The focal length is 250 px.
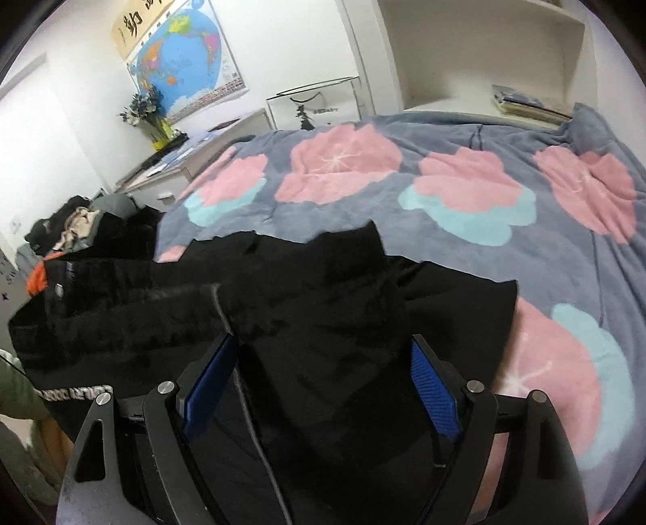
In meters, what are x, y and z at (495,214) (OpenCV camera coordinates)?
(0.258, -0.083, 0.295)

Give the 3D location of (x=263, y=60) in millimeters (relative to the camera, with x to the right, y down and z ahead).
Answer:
(-234, -850, 720)

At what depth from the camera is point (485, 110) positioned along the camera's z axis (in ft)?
1.56

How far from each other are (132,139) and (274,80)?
3.195ft

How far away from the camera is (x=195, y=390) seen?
7.1cm

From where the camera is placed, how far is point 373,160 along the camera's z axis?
0.48m

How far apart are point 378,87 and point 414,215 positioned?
0.46 meters

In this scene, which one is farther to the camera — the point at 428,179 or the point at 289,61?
the point at 289,61

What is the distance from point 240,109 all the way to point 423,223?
3.487ft

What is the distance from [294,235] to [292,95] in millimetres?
666

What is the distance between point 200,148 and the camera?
29.68 inches

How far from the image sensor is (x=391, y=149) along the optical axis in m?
0.48

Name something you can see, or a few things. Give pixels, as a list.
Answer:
- world map (181, 69)

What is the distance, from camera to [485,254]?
25.7cm

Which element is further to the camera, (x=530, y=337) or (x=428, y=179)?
(x=428, y=179)

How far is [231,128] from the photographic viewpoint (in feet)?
2.71

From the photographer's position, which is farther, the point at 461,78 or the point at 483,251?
the point at 461,78

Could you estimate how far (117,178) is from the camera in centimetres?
101.4
